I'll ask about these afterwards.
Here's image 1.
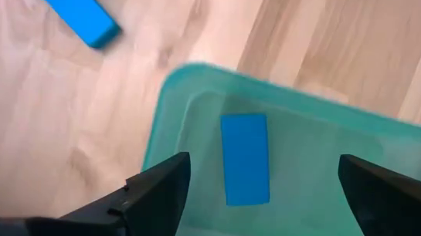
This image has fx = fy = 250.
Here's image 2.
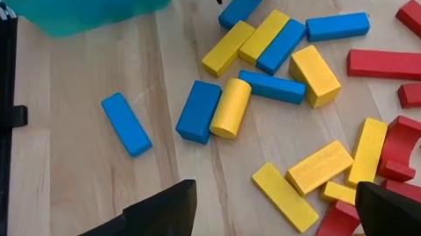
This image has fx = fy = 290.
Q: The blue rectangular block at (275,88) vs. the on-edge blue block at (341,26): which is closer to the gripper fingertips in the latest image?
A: the blue rectangular block
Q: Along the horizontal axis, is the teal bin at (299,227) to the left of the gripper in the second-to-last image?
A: no
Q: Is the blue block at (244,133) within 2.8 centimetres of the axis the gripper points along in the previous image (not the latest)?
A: yes
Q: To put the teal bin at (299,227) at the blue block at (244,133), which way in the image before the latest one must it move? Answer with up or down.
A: up
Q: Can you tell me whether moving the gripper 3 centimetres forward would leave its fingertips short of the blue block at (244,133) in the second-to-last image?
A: yes
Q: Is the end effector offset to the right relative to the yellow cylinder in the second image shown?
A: yes
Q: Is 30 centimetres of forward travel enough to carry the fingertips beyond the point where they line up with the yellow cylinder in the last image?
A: yes
